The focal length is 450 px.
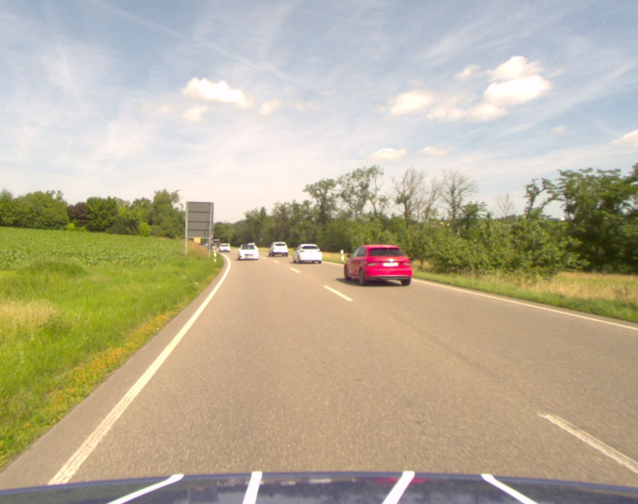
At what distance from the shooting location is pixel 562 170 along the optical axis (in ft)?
239

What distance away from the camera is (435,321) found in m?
9.58

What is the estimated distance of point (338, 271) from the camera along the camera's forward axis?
2613 centimetres

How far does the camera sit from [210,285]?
17099 mm

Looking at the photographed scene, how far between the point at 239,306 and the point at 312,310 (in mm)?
2170

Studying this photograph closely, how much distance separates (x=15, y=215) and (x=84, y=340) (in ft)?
270

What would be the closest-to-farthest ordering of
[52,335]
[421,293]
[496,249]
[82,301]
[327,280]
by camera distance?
1. [52,335]
2. [82,301]
3. [421,293]
4. [327,280]
5. [496,249]

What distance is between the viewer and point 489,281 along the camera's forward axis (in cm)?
1909

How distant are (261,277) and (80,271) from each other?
8.03 metres

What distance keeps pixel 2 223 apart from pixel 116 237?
2349cm

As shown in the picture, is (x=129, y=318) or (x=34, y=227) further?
(x=34, y=227)

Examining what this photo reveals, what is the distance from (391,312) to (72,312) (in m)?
7.85

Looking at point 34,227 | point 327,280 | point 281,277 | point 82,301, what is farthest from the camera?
point 34,227

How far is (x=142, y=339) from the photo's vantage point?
24.6ft

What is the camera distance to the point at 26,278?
48.0 feet

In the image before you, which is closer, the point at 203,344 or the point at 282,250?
the point at 203,344

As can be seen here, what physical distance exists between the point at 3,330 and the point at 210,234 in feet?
109

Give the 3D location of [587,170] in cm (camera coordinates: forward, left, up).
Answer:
(7357, -3935, 1231)

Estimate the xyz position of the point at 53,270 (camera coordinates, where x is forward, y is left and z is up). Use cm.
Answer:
(1651, 1061, -75)

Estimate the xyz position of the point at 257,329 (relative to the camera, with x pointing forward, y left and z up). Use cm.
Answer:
(878, 127, -152)

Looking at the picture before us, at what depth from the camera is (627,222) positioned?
64343 millimetres

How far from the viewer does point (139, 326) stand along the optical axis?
29.3 ft

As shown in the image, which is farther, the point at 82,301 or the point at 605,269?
the point at 605,269
